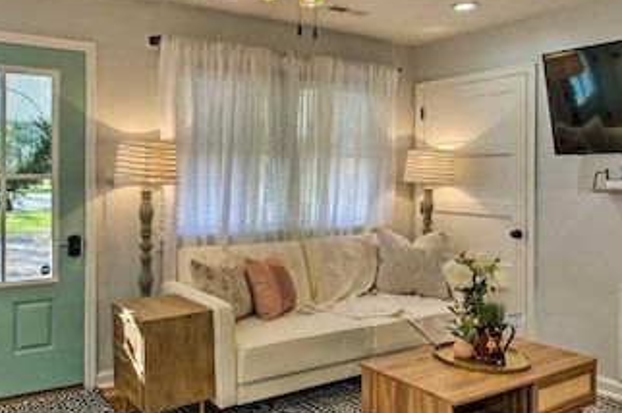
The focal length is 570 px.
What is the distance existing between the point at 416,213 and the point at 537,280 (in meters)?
1.16

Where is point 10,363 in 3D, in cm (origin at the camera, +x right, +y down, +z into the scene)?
(-178, 93, 322)

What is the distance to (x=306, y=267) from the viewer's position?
4.02m

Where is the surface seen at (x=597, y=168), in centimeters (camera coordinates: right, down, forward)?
(182, -26, 394)

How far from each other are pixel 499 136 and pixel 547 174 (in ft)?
1.56

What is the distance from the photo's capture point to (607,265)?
3.94 m

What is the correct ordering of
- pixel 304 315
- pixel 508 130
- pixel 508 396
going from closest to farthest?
1. pixel 508 396
2. pixel 304 315
3. pixel 508 130

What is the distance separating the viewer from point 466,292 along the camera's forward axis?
2.96 m

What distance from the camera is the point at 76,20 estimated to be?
10.9ft

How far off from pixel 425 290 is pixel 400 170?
123 cm

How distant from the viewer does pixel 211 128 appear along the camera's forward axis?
3840 mm

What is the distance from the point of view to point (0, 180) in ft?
10.2

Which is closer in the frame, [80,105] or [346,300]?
[80,105]

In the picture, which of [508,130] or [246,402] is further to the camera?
[508,130]

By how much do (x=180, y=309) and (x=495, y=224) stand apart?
2.59 meters

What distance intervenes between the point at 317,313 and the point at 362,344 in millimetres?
350

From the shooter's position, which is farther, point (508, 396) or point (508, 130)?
point (508, 130)

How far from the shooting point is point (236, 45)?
391 centimetres

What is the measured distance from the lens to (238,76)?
12.9 ft

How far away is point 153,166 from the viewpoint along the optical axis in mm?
3246

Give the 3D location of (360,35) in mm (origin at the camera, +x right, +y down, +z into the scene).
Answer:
(390, -1428, 4714)

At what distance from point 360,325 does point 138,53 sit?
223 cm

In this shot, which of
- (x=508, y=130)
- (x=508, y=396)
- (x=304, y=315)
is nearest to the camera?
(x=508, y=396)
